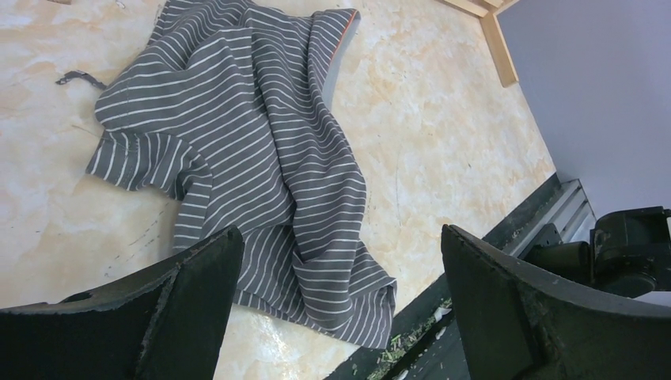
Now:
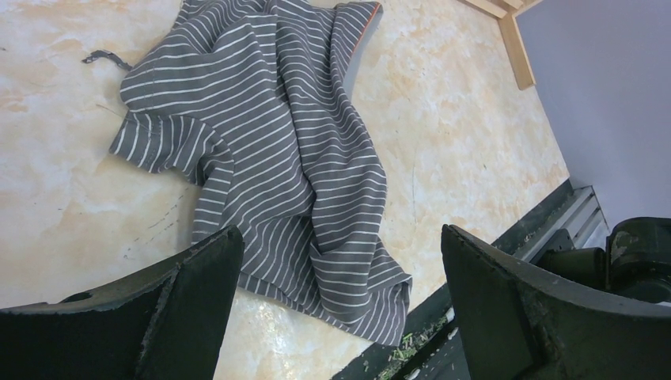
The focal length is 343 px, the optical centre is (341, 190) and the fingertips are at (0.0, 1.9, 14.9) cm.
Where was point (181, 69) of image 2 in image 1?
[155, 87]
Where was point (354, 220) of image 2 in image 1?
[333, 228]
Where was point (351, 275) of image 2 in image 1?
[332, 283]
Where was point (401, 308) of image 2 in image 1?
[387, 311]
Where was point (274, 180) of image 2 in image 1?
[253, 191]
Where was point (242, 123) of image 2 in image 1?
[219, 137]
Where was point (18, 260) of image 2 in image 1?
out of view
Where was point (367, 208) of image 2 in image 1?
[346, 215]
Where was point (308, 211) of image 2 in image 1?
[290, 221]
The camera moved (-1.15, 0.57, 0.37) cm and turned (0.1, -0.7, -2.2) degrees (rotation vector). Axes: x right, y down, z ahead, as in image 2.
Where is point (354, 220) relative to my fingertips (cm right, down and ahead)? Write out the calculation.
In image 1: (333, 228)
Lens distortion: small
With the camera's turn undone = (333, 228) rotated by (-0.1, 0.7, 2.2) degrees = (336, 228)
Disparity in x = 336 − 354 = -18 px
Pixels from centre = 336 − 341 = -5 px
Depth = (focal length × move right − pixels from centre × move ahead) ÷ disparity = (343 × (-1.15) − (-5) × 0.37) ÷ (-18) = (-394.45 − (-1.85)) ÷ (-18) = -392.6 ÷ (-18) = 21.8 cm
Right of the camera = (x − centre x) × depth ÷ focal length = (354 − 341) × 21.8 ÷ 343 = 0.8 cm
Down from the camera = (y − centre y) × depth ÷ focal length = (220 − 190) × 21.8 ÷ 343 = 1.9 cm
From the fingertips = (right, down, depth) − fingertips = (0.8, 1.9, 21.8) − (0.0, 1.9, 14.9) = (0.8, 0.0, 6.9) cm
Between the fingers? no
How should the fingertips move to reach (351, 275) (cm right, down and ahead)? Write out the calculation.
In image 1: (332, 283)
Lens distortion: small
With the camera's turn undone = (332, 283) rotated by (-0.1, 0.7, 2.2) degrees = (333, 283)
Disparity in x = 333 − 351 = -18 px
Pixels from centre = 333 − 341 = -8 px
Depth = (focal length × move right − pixels from centre × move ahead) ÷ disparity = (343 × (-1.15) − (-8) × 0.37) ÷ (-18) = (-394.45 − (-2.96)) ÷ (-18) = -391.49 ÷ (-18) = 21.7 cm
Right of the camera = (x − centre x) × depth ÷ focal length = (351 − 341) × 21.7 ÷ 343 = 0.6 cm
Down from the camera = (y − centre y) × depth ÷ focal length = (275 − 190) × 21.7 ÷ 343 = 5.4 cm
From the fingertips = (right, down, depth) − fingertips = (0.6, 5.4, 21.7) − (0.0, 1.9, 14.9) = (0.6, 3.5, 6.8) cm
Between the fingers? no
